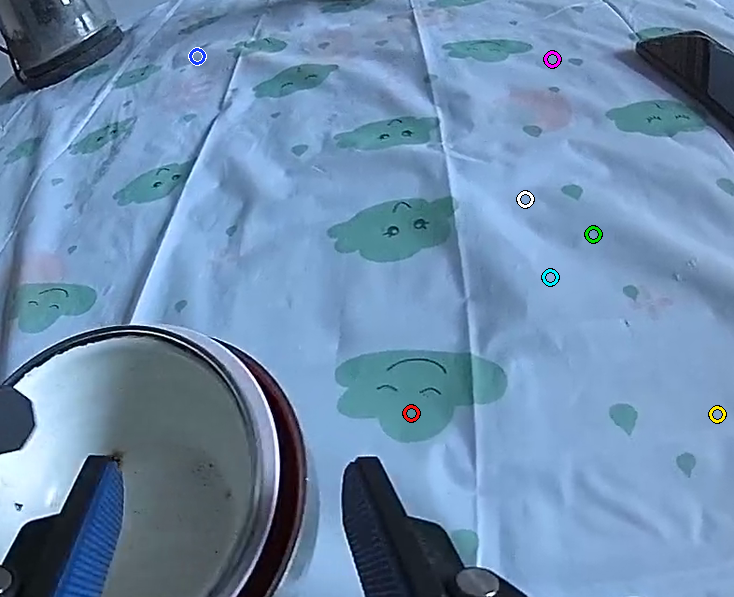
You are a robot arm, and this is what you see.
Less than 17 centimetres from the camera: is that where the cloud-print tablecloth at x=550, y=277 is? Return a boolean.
False
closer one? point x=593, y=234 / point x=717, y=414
point x=717, y=414
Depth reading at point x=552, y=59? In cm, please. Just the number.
38.7
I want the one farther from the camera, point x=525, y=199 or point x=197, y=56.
point x=197, y=56
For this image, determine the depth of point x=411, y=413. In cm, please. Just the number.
21.9
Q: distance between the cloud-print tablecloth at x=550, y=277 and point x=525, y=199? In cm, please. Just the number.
5.6
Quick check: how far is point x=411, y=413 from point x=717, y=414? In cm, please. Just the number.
12.5
